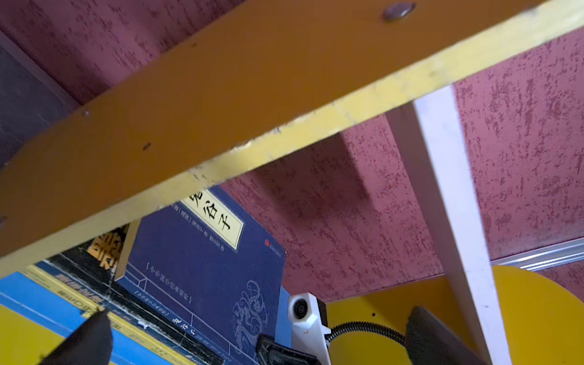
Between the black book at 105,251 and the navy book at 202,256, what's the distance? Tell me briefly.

~0.086 m

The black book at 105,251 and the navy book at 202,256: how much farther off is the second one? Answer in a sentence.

That's about 0.064 m.

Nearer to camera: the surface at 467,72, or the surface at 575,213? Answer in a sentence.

The surface at 467,72 is in front.

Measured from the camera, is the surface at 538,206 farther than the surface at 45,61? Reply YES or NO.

YES

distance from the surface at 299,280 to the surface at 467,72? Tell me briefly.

Somewhere around 0.861 m.

